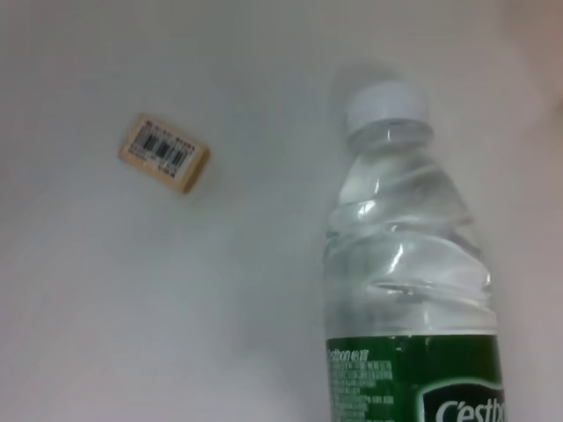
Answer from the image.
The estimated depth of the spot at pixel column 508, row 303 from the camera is 0.22 metres.
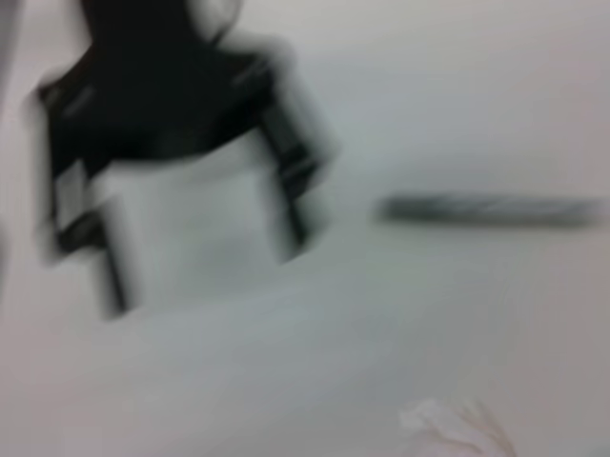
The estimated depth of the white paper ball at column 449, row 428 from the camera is 0.25 metres.
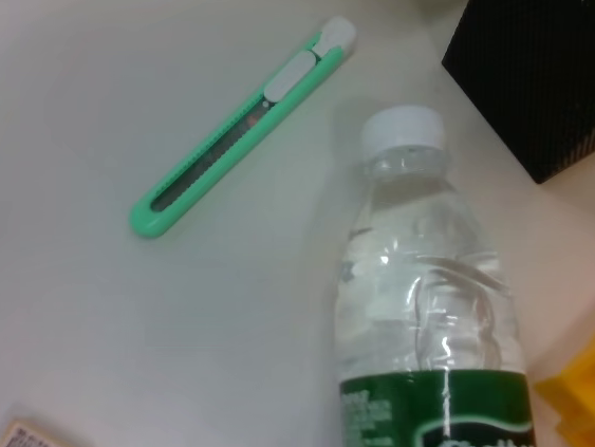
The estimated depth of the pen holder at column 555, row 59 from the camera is 0.23 metres.
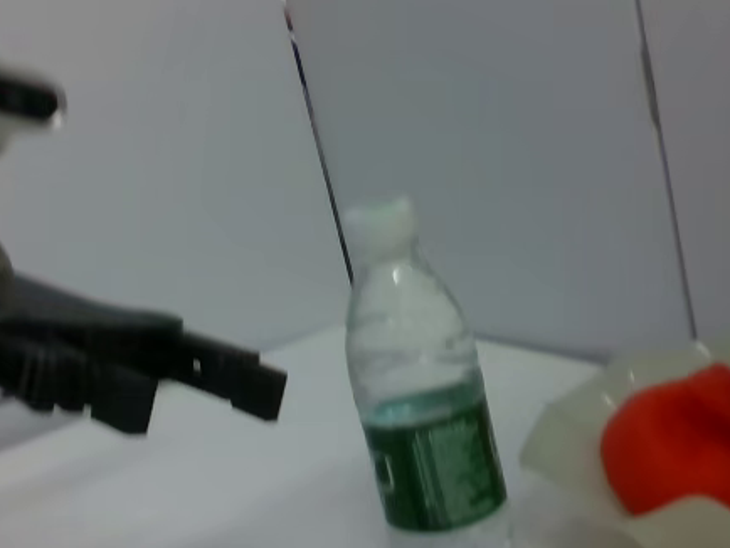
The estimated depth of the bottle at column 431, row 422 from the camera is 0.44 metres.
